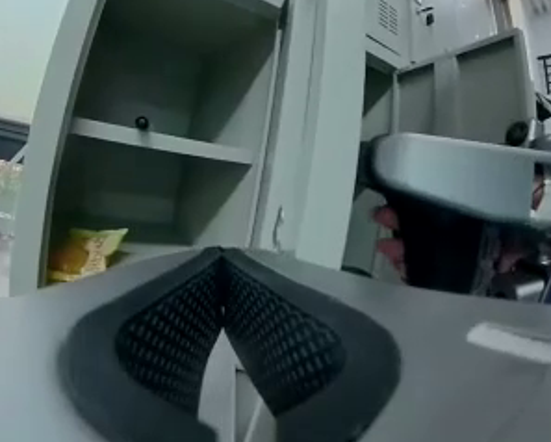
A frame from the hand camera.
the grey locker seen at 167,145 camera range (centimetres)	31.4
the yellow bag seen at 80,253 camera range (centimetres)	34.1
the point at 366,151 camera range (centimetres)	13.6
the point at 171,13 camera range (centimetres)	35.4
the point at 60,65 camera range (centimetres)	19.7
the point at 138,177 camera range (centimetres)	65.7
